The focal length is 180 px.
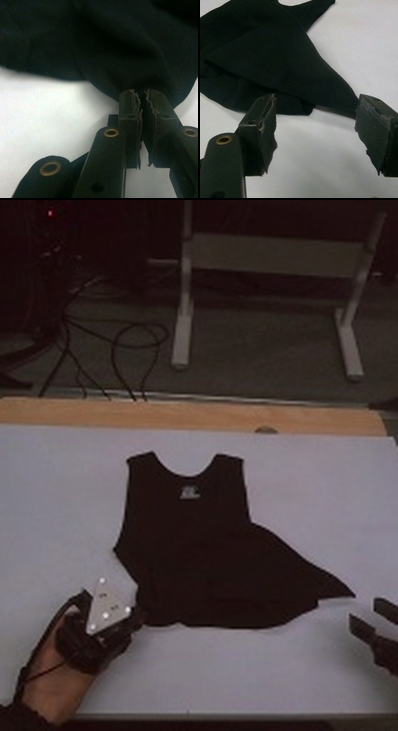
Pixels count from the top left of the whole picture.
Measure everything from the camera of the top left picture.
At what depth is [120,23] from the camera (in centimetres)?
12.8

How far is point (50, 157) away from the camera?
0.067m

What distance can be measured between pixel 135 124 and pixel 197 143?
0.026m

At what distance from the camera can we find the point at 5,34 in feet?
0.500

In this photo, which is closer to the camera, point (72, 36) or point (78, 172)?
point (78, 172)

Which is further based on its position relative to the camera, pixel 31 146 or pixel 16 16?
pixel 16 16

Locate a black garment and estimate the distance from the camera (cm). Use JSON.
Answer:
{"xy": [122, 40], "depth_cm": 12.4}

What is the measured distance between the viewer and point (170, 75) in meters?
0.100

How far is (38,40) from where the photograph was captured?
6.01 inches

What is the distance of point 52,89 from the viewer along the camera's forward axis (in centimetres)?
14.3

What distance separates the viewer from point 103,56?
0.431ft

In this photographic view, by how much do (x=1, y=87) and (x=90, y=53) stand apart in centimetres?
7.5

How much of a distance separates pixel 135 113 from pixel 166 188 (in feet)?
0.168

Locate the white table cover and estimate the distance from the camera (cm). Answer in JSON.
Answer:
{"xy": [11, 124], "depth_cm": 13.3}

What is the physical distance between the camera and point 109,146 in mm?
66

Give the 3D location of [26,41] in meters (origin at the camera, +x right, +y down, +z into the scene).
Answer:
(-0.056, -0.045, 0.149)

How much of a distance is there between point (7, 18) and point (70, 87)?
9.9 cm

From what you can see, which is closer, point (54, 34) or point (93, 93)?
point (93, 93)

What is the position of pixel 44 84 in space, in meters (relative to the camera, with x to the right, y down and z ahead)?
(-0.042, -0.011, 0.147)
